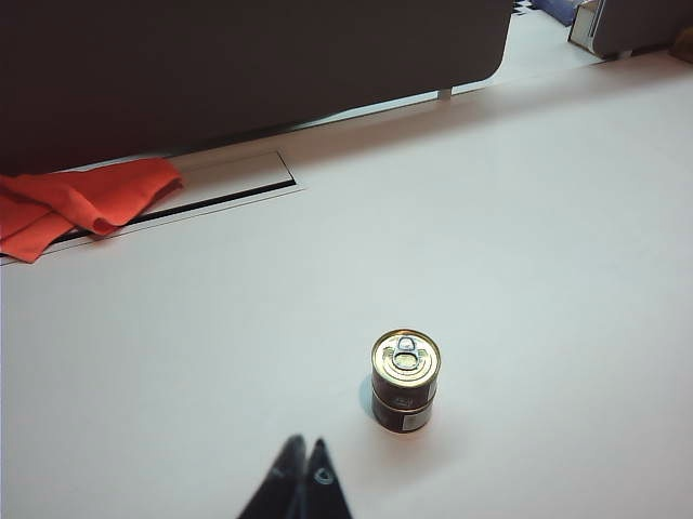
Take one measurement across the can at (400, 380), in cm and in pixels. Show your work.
True size ≈ 4.9 cm
Opposite edges: (373, 380), (436, 380)
Apparent size = 436 - 373 = 63 px
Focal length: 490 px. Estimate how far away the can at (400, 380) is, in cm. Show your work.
Distance = focal length · true size / apparent size = 490 · 4.9 / 63 = 38.1 cm
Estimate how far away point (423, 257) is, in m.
0.566
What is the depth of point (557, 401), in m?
0.433
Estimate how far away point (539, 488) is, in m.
0.380
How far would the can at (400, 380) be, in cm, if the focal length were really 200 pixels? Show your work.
Distance = focal length · true size / apparent size = 200 · 4.9 / 63 = 15.6 cm
